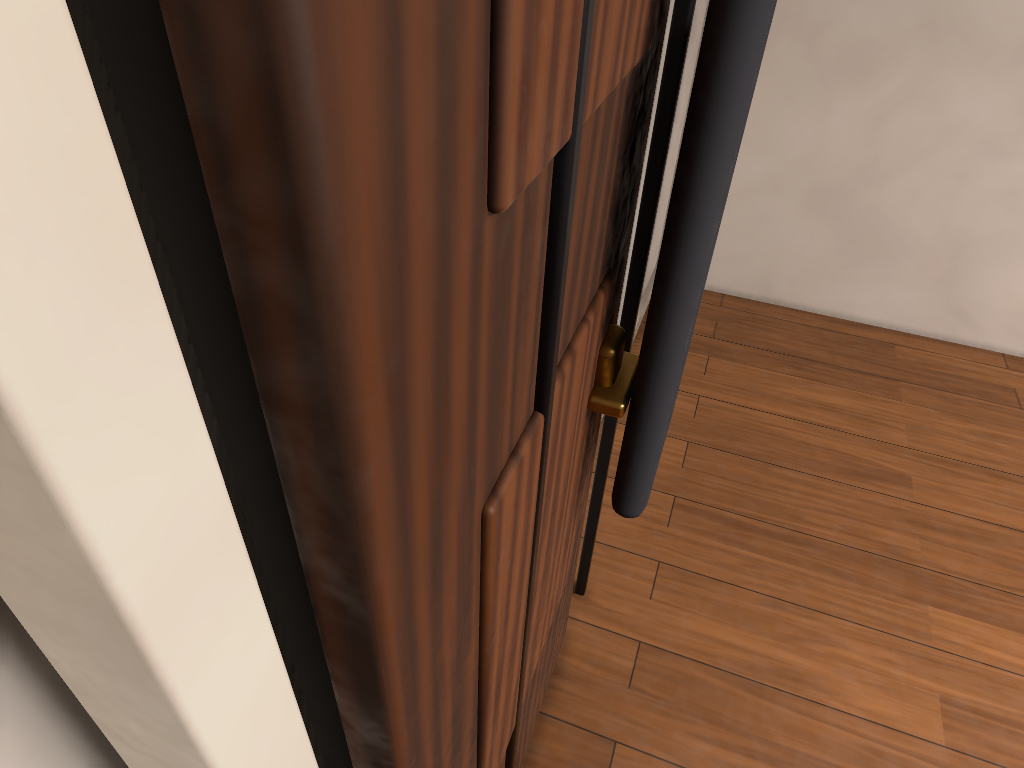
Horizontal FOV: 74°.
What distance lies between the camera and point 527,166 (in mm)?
445

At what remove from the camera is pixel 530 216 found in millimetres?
524

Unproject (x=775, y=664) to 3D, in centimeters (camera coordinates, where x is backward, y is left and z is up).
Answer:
(-181.1, -69.9, -74.4)

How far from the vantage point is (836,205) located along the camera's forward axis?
286.2cm

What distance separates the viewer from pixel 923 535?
2171mm

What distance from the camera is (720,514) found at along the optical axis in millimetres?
2205

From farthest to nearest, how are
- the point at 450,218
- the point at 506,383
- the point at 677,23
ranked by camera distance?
the point at 677,23 → the point at 506,383 → the point at 450,218

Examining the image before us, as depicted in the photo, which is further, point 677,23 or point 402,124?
point 677,23

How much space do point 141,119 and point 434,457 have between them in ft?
0.843

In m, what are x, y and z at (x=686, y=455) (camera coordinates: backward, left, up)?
(-2.408, -0.616, -0.252)

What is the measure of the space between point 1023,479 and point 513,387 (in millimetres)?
2540

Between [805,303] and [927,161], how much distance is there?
75.2 cm

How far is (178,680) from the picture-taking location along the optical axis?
280mm

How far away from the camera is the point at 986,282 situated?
2.834 m

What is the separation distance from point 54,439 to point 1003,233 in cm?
331.8

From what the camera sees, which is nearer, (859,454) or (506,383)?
(506,383)

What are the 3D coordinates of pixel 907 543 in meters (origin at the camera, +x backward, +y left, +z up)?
(-2.144, -1.242, -0.501)

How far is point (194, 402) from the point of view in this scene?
247 mm

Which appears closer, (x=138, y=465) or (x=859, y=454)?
(x=138, y=465)

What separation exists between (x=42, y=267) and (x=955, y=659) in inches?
89.03

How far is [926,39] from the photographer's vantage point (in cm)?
243.0

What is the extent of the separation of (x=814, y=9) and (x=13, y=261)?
2948 millimetres

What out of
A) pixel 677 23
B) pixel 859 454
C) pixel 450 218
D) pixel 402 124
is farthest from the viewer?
pixel 859 454
